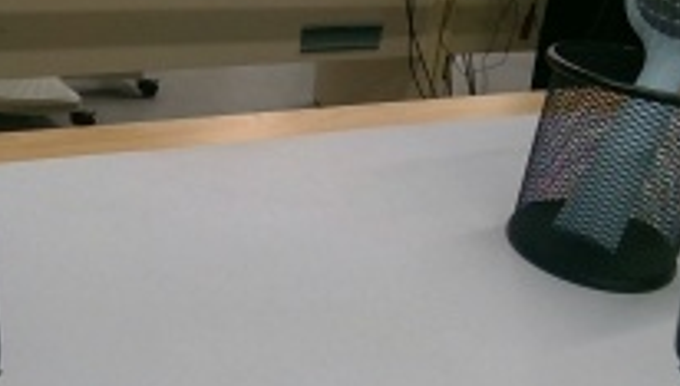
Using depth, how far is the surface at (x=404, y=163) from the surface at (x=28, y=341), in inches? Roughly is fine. 10
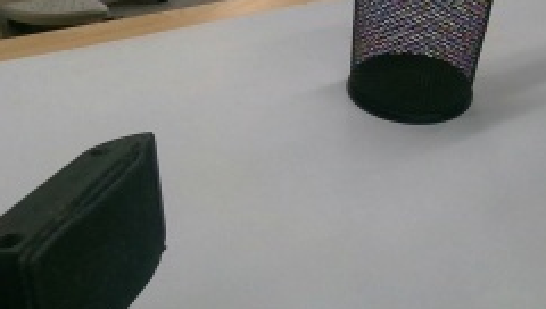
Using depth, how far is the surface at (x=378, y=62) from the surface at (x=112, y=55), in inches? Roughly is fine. 8
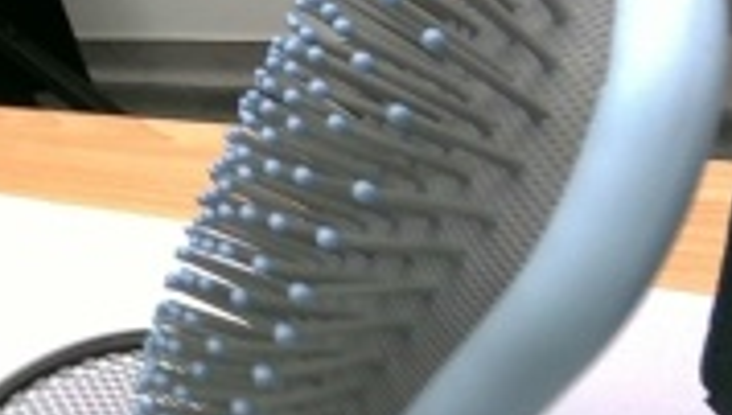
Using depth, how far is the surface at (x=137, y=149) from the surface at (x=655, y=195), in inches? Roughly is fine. 16
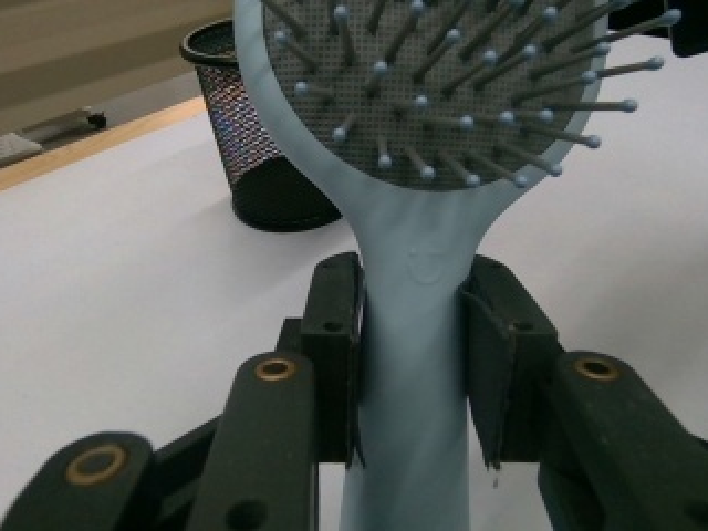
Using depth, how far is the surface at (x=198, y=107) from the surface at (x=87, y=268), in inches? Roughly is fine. 10
